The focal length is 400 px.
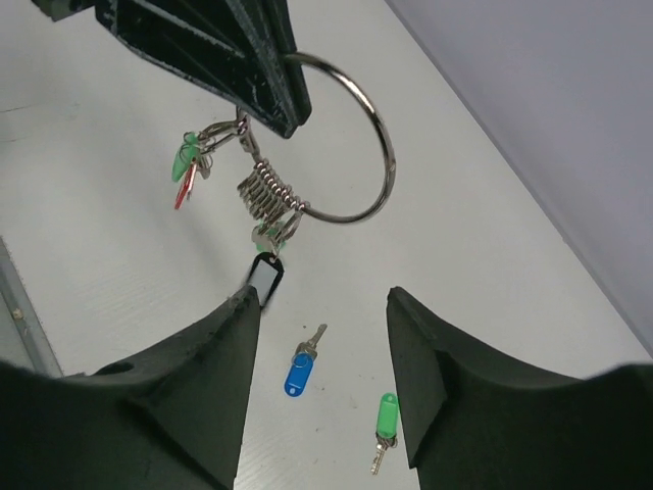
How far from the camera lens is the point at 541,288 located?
1.991ft

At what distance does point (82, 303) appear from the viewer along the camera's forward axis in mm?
405

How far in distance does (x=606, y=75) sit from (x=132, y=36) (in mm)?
622

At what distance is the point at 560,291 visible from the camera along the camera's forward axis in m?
0.617

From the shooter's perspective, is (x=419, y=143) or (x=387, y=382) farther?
(x=419, y=143)

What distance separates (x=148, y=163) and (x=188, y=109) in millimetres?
101

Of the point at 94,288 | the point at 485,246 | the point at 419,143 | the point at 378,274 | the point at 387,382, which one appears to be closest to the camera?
the point at 94,288

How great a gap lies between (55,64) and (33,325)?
13.05 inches

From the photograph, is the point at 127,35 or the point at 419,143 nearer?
the point at 127,35

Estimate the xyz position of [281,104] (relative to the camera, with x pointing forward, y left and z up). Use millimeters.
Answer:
(162, 19, 59)

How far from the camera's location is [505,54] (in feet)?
2.103

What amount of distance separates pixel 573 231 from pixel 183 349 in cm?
73.5

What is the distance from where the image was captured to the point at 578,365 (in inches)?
22.55

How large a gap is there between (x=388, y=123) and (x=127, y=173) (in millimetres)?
392

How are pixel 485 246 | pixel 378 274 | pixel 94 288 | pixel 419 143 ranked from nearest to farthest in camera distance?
pixel 94 288 → pixel 378 274 → pixel 485 246 → pixel 419 143

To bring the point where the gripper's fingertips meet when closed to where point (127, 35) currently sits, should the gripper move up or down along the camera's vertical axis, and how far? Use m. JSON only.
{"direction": "up", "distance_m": 0.102}

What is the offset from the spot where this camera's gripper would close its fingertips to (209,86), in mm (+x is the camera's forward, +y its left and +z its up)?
(17, 48, 86)

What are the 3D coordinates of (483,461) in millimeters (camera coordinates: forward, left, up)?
(65, -26, -35)

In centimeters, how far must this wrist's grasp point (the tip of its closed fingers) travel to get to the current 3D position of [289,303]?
33.1

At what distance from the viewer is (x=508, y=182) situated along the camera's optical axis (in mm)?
674

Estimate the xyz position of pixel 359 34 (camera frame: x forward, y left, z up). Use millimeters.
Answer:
(701, -56, 379)

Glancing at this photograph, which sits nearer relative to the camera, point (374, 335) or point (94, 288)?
point (94, 288)

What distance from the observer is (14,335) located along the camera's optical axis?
0.379 metres

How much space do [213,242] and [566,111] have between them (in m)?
0.555

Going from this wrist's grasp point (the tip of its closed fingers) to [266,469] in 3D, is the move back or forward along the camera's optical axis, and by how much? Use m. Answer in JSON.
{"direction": "forward", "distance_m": 0.251}

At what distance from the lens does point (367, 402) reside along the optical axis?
45.8cm

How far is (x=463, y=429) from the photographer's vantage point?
0.222 feet
